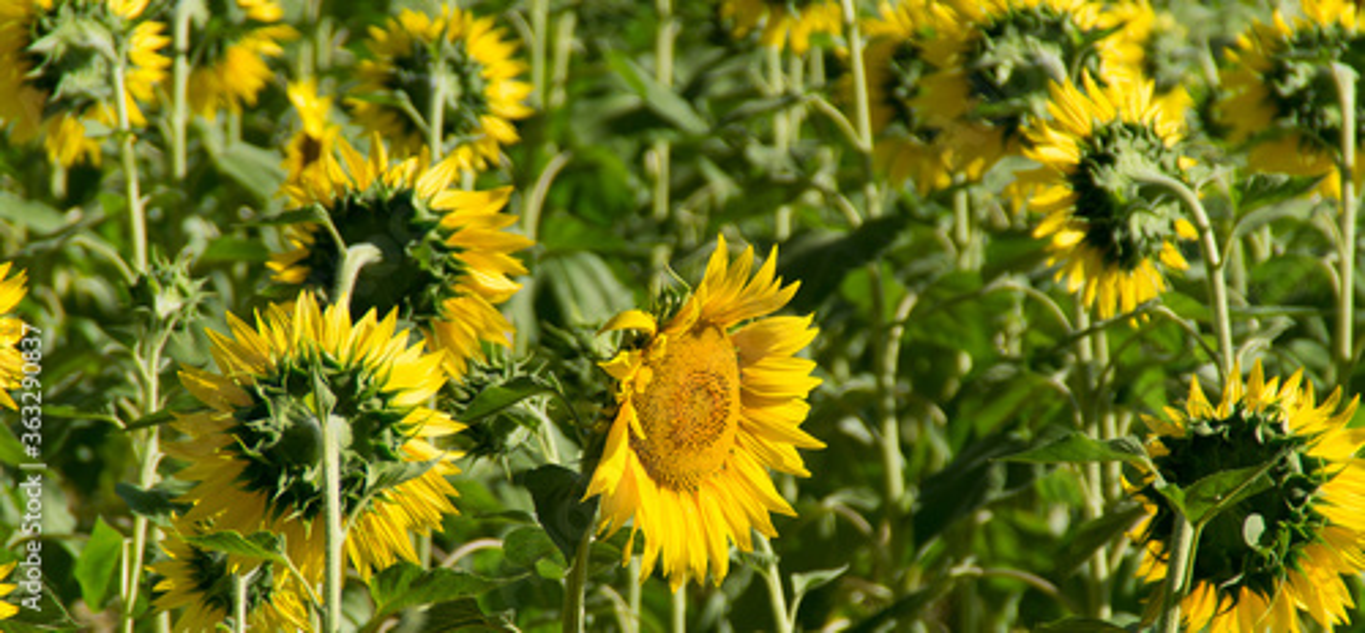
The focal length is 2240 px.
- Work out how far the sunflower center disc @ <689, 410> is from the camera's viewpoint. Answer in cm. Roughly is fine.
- About 151 centimeters
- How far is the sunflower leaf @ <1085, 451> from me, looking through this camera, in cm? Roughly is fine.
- About 144 centimeters
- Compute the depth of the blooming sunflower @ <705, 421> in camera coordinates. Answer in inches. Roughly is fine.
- About 60 inches
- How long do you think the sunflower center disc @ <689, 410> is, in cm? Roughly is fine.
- About 11 centimeters
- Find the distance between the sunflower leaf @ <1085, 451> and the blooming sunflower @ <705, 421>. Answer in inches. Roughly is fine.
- About 10 inches
